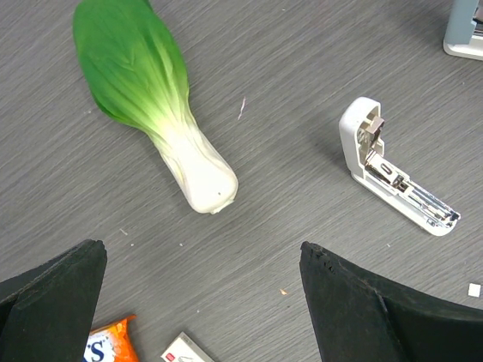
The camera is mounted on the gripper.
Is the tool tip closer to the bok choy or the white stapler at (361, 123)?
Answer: the white stapler
